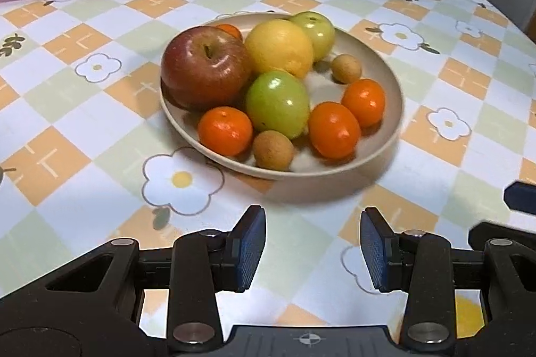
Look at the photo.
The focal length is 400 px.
**Is the big red apple at <206, 66> too wide to fit between the fingers when they open to 35 millimetres?**
yes

**If the yellow lemon is your reference, is the green apple at <277, 102> up or down in this image?**
down

**Please state how far the big red apple at <206, 66> has to travel left/right, up/down and forward/back, in directions relative to the camera, to get to the yellow lemon at <278, 48>. Report lengths in millimeters.**
right: 47; up: 18; forward: 31

